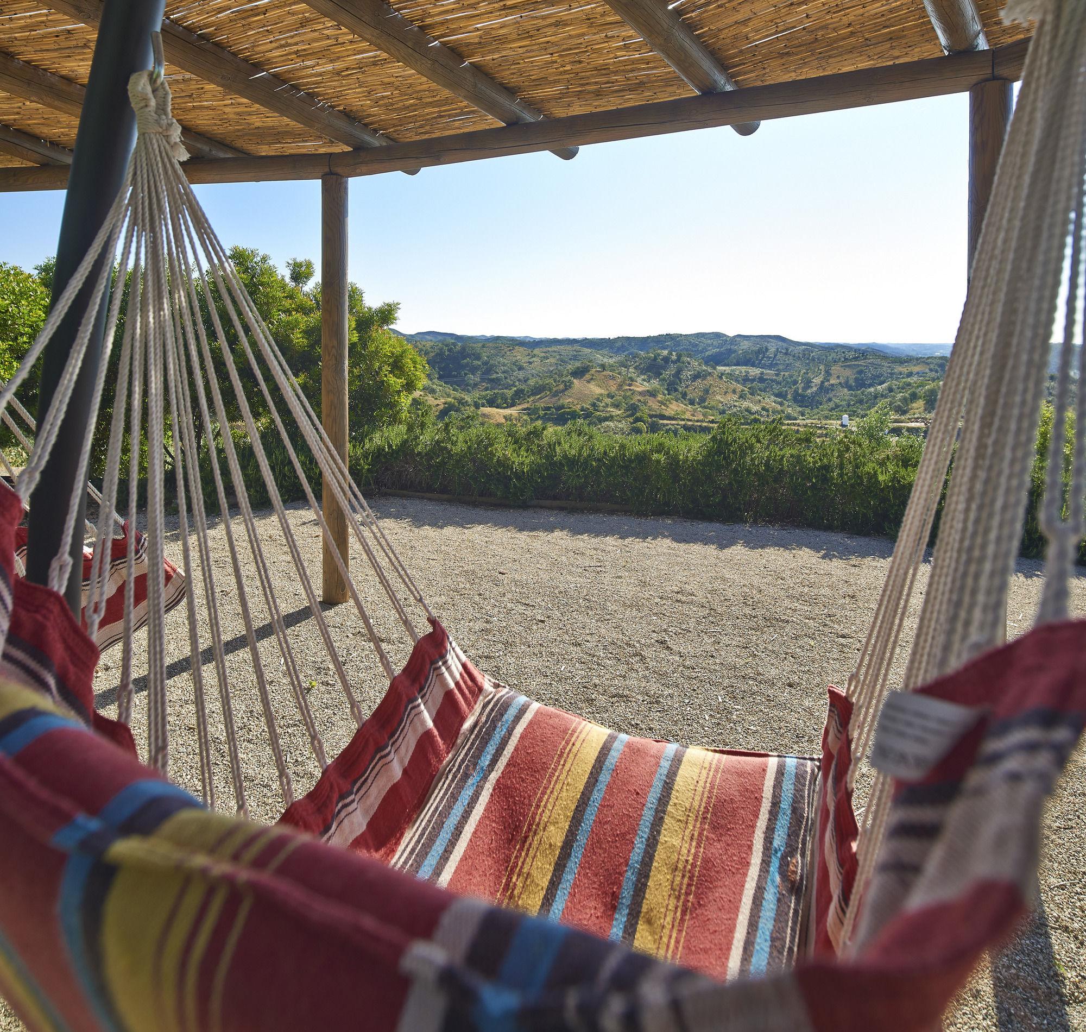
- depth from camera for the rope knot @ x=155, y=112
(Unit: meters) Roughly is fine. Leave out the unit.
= 1.2
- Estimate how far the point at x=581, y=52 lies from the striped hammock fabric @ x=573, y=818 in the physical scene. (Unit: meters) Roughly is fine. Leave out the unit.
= 1.3
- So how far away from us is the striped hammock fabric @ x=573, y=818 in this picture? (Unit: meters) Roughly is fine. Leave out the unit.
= 1.3
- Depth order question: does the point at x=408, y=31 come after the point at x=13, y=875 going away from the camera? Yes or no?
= Yes
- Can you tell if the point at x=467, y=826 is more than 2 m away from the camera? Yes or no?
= No
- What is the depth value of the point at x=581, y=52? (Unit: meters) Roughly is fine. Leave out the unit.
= 1.7
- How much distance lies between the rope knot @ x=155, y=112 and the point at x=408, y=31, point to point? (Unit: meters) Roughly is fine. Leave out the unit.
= 0.6
